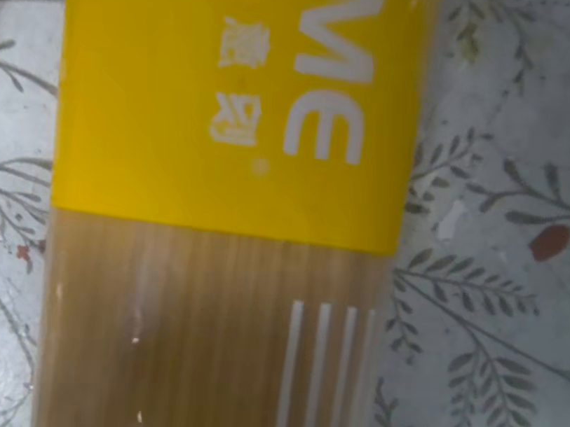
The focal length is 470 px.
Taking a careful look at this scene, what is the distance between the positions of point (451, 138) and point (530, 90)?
0.071 ft

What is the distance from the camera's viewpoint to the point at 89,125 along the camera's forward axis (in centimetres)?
8.6

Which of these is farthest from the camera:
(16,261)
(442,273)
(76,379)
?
(442,273)

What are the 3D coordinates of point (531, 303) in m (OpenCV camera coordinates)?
(0.062, 0.023, 0.141)

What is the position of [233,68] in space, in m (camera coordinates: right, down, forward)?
(-0.011, -0.026, 0.092)

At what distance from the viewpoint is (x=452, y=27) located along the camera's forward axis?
0.135 metres

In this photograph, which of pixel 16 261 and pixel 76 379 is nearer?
pixel 76 379

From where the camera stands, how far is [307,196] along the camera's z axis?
9.8cm

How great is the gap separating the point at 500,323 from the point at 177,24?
0.109 m

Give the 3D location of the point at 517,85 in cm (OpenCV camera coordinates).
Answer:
(5.5, -2.9, 13.9)

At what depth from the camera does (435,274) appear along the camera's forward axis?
136mm

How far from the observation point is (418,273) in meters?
0.135

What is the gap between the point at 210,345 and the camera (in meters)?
0.092

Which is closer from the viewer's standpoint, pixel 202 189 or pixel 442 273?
pixel 202 189

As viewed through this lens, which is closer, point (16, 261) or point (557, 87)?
point (16, 261)

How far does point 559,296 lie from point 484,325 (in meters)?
0.020

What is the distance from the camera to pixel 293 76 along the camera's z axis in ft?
0.317

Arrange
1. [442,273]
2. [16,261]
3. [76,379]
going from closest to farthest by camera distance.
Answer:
[76,379] < [16,261] < [442,273]

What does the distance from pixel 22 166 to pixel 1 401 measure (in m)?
0.060

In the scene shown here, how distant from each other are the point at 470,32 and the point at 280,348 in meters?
0.090

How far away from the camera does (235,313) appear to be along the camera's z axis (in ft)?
0.307

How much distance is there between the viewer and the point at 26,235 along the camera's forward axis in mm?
112
